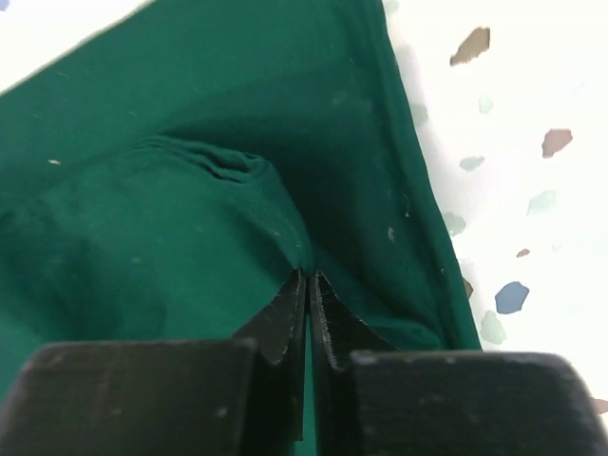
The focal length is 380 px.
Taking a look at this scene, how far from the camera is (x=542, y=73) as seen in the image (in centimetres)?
12.6

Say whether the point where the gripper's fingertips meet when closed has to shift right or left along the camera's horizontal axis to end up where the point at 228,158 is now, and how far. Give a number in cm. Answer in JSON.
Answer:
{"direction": "left", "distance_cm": 3.3}

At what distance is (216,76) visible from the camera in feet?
0.484

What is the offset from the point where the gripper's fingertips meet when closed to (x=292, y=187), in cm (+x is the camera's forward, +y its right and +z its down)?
(0.8, -0.7, -3.7)

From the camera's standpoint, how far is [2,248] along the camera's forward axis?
0.566ft

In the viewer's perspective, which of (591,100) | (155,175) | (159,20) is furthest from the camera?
(155,175)

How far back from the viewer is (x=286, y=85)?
143 mm

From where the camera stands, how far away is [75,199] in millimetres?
180

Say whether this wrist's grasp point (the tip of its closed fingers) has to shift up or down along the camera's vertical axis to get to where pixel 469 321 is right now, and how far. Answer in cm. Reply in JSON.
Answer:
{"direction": "down", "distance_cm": 1.8}

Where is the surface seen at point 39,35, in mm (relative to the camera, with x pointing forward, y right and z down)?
(160, -118, -86)

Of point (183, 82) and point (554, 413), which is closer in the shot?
point (554, 413)

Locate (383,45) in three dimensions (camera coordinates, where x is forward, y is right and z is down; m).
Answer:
(0.128, 0.025, -0.065)

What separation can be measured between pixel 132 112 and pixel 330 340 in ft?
0.458

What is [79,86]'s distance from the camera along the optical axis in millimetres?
165

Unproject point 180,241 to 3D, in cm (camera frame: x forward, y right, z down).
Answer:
(17.6, -6.2, 0.4)

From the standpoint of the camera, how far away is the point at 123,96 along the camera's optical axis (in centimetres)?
16.1

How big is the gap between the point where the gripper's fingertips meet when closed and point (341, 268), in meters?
0.019

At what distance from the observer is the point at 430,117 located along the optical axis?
0.453ft

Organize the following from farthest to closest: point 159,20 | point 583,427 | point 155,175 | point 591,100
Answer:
point 155,175 → point 159,20 → point 591,100 → point 583,427

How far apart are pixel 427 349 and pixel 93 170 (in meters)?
0.189

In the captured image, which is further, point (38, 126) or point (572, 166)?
point (38, 126)

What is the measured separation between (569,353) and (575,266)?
41mm

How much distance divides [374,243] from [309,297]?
0.167ft

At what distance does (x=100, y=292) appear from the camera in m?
0.182

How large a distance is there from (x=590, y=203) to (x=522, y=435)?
0.140 metres

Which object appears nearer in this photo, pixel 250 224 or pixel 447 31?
pixel 447 31

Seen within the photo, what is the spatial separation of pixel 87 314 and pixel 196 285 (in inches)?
2.15
